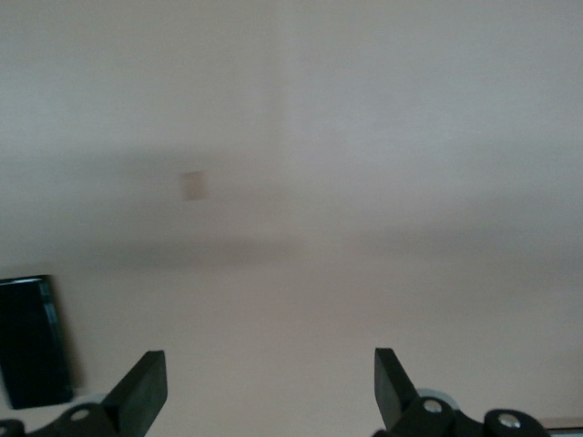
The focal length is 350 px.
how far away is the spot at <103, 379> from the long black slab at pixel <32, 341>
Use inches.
3.5 inches

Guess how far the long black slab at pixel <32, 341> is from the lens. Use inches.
15.6 inches

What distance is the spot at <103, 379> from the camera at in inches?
16.6 inches

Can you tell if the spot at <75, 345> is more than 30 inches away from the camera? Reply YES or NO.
NO

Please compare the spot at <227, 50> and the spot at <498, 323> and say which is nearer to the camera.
the spot at <227, 50>

